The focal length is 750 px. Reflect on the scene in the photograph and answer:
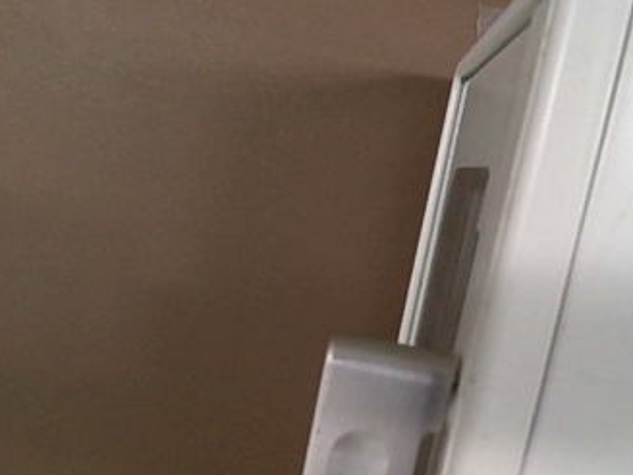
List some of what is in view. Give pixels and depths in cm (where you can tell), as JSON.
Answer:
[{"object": "door", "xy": [473, 211]}, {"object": "handle", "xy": [356, 445], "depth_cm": 14.5}]

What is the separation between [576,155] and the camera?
0.124m

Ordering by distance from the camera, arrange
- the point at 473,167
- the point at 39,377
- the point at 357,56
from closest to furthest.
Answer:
the point at 473,167
the point at 357,56
the point at 39,377

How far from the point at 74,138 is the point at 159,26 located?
0.060 metres

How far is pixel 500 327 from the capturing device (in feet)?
0.421

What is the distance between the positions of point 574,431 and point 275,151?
227 millimetres

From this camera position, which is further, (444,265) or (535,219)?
(444,265)

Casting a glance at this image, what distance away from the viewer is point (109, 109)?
0.336 meters

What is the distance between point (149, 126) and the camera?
1.102 feet

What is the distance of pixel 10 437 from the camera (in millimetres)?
353

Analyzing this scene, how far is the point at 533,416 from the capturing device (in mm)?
129

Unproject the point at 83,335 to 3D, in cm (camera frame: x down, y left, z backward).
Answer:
(4.4, 10.2, -34.6)

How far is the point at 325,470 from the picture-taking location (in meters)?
0.146

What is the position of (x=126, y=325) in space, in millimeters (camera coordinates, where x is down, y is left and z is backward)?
(40, 84, -345)

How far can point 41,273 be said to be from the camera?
345mm

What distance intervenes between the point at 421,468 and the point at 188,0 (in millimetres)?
246

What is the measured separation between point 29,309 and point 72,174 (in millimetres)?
63

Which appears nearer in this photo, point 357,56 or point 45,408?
point 357,56
